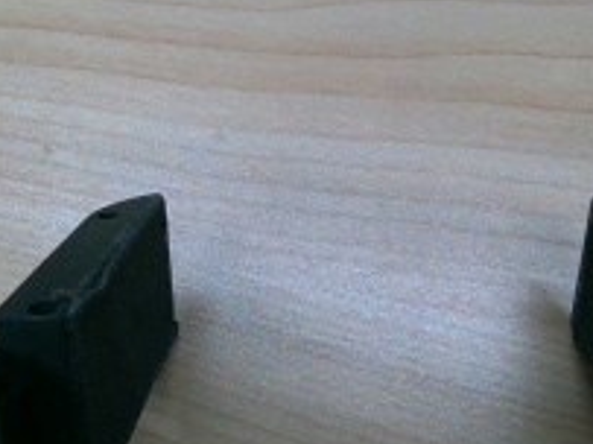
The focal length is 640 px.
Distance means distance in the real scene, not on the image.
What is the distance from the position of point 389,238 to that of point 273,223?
0.021m

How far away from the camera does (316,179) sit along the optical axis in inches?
4.68

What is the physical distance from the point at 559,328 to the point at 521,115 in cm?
4.4

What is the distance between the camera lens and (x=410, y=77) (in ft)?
0.426

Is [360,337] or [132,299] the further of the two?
[360,337]

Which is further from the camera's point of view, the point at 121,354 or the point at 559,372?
the point at 559,372

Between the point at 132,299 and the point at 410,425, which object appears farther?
the point at 410,425

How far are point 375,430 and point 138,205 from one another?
4.9 cm

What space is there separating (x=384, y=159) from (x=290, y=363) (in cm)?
4.3

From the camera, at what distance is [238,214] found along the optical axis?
4.56 inches

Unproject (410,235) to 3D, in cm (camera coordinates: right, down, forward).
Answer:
(2.0, 0.2, 11.3)

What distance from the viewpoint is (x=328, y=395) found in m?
0.100

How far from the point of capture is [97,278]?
0.067m

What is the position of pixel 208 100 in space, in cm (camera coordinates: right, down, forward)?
(-1.7, -2.4, 12.8)

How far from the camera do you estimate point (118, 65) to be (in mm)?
134

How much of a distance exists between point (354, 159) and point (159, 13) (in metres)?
0.057

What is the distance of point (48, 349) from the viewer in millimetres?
61

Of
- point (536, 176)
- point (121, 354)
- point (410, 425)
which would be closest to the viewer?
point (121, 354)

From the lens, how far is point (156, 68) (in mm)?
133

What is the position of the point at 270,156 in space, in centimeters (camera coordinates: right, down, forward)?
(-0.5, -1.3, 12.2)

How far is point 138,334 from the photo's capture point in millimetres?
78

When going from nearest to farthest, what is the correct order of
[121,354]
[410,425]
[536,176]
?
1. [121,354]
2. [410,425]
3. [536,176]

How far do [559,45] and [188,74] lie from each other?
0.259 ft
